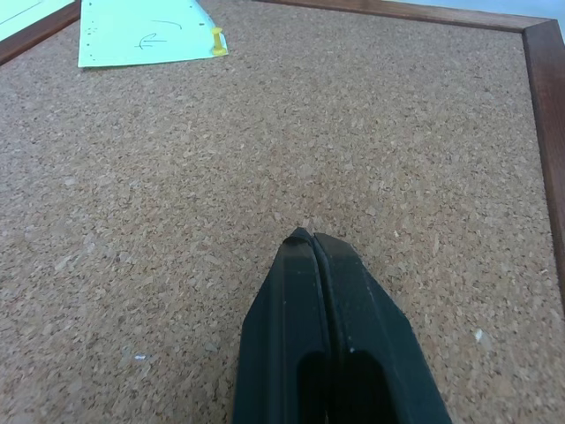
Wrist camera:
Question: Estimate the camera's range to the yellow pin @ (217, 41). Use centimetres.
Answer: The depth is 19.5 centimetres.

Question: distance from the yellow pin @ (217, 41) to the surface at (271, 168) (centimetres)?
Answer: Somewhere around 10.8 centimetres.

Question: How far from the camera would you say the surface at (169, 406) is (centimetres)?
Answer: About 8.1 centimetres from the camera.

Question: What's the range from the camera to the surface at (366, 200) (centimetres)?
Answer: I'd estimate 11.9 centimetres.

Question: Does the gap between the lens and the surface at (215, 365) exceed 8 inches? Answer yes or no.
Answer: No.

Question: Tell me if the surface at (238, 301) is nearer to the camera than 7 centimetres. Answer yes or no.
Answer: No.

